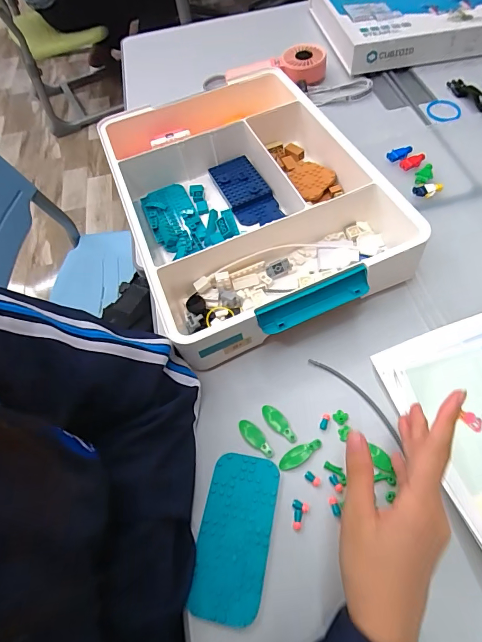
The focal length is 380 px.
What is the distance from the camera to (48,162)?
1671 millimetres

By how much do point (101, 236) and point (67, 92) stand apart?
144.9 centimetres

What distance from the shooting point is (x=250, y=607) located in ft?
1.068

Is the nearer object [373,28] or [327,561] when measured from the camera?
[327,561]

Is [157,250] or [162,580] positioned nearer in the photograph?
[162,580]

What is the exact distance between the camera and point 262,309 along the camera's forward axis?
1.260ft

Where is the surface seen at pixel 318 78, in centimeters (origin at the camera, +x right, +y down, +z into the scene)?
(14.6, -45.2, 67.0)

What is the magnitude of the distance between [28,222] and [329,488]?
799 mm

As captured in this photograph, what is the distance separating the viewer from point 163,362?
1.189ft

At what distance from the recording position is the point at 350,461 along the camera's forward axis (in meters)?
0.292

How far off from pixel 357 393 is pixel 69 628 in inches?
11.51

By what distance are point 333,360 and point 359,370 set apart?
3.0 cm

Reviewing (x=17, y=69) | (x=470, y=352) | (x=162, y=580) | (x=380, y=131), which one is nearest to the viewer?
(x=162, y=580)

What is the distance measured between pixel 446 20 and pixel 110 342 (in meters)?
0.816

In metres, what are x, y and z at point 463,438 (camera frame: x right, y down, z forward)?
(0.211, 0.110, 0.354)

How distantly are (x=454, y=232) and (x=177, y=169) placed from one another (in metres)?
0.404

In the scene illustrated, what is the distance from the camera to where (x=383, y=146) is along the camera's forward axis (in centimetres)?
57.5

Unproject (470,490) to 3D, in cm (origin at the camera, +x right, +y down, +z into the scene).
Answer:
(19.9, 14.5, 32.6)

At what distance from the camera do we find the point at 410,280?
1.501ft

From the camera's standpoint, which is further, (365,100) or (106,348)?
(365,100)

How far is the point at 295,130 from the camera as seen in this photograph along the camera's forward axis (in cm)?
56.5

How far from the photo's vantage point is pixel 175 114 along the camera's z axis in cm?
60.9

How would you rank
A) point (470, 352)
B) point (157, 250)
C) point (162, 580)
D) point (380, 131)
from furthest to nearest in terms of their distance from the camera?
point (380, 131)
point (157, 250)
point (470, 352)
point (162, 580)
